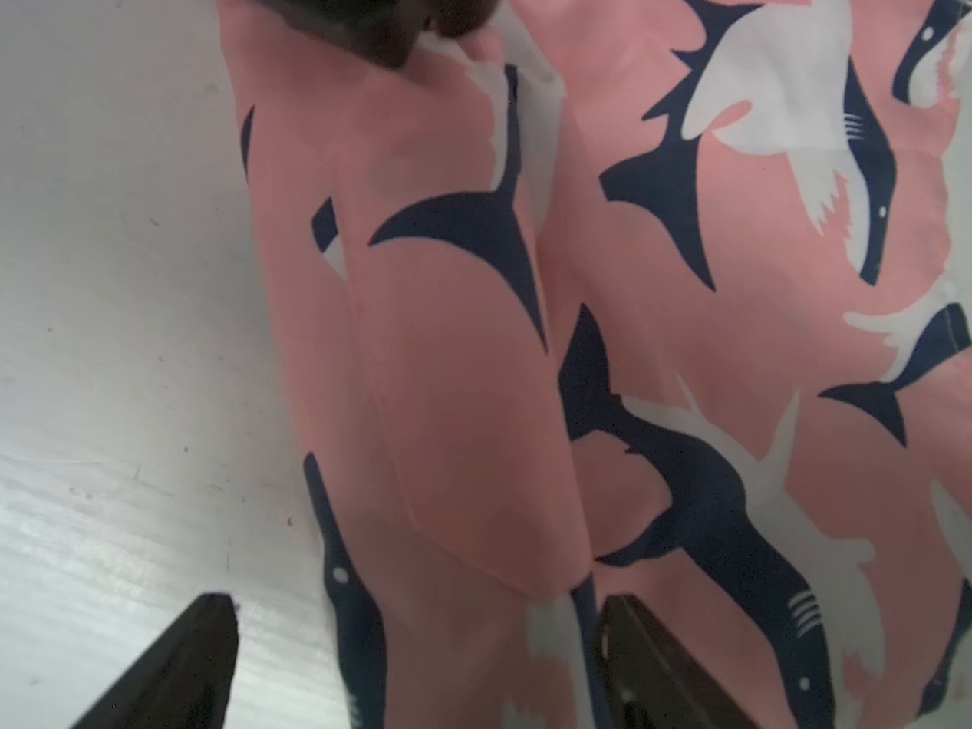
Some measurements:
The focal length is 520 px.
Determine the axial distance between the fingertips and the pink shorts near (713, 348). Approximately 9.8 cm
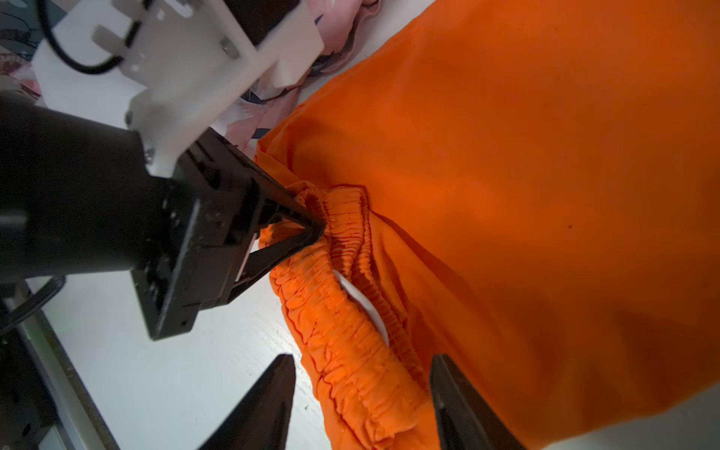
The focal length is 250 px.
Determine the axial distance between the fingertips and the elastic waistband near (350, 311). Approximately 4.8 cm
